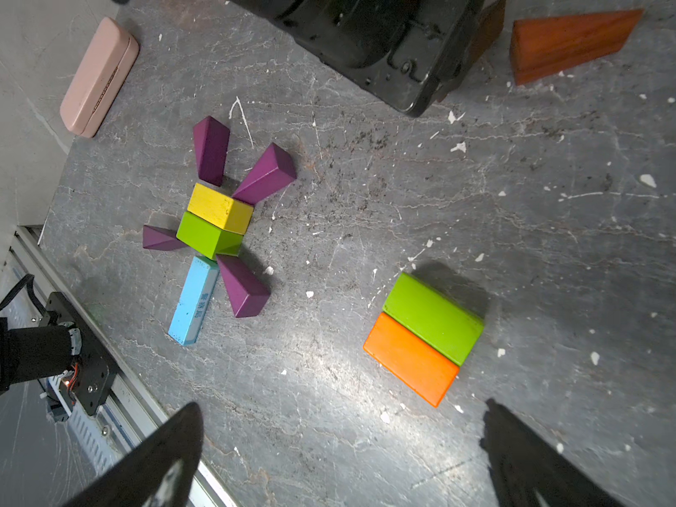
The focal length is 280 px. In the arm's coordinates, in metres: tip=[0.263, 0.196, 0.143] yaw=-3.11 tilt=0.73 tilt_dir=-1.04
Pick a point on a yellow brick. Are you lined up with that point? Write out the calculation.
Yellow brick: at (221, 208)
Going straight down, the gripper lands at: (411, 361)
Gap right in the picture ~ -0.178 m
Gap up in the picture ~ 0.120 m
Picture right, in the arm's axes = (cos(yaw), sin(yaw)) = (cos(-3.11), sin(-3.11)) = (-1.000, -0.032)
Picture up, in the arm's axes = (-sin(yaw), cos(yaw)) = (0.032, -1.000)
Move = gap right * picture right + gap up * picture up = -0.178 * (-1.000, -0.032) + 0.120 * (0.032, -1.000) = (0.182, -0.114) m
Goal = tip + move = (0.263, 0.196) + (0.182, -0.114) = (0.445, 0.082) m
Length of the move = sqrt(0.182**2 + (-0.114)**2) = 0.215 m
Lined up (within 0.02 m)? 0.215 >= 0.02, so no
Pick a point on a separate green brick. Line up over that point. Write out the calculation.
Separate green brick: at (433, 316)
Going straight down, the gripper lands at: (411, 361)
Gap right in the picture ~ 0.016 m
Gap up in the picture ~ 0.028 m
Picture right, in the arm's axes = (cos(yaw), sin(yaw)) = (cos(-3.11), sin(-3.11)) = (-1.000, -0.032)
Picture up, in the arm's axes = (-sin(yaw), cos(yaw)) = (0.032, -1.000)
Move = gap right * picture right + gap up * picture up = 0.016 * (-1.000, -0.032) + 0.028 * (0.032, -1.000) = (-0.015, -0.029) m
Goal = tip + move = (0.263, 0.196) + (-0.015, -0.029) = (0.248, 0.167) m
Length of the move = sqrt((-0.015)**2 + (-0.029)**2) = 0.033 m
Lined up already (within 0.02 m)? 0.033 >= 0.02, so no
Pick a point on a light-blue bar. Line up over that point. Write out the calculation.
Light-blue bar: at (195, 300)
Going straight down, the gripper lands at: (411, 361)
Gap right in the picture ~ -0.227 m
Gap up in the picture ~ 0.038 m
Picture right, in the arm's axes = (cos(yaw), sin(yaw)) = (cos(-3.11), sin(-3.11)) = (-1.000, -0.032)
Picture up, in the arm's axes = (-sin(yaw), cos(yaw)) = (0.032, -1.000)
Move = gap right * picture right + gap up * picture up = -0.227 * (-1.000, -0.032) + 0.038 * (0.032, -1.000) = (0.228, -0.031) m
Goal = tip + move = (0.263, 0.196) + (0.228, -0.031) = (0.491, 0.165) m
Length of the move = sqrt(0.228**2 + (-0.031)**2) = 0.230 m
Lined up already (within 0.02 m)? 0.230 >= 0.02, so no
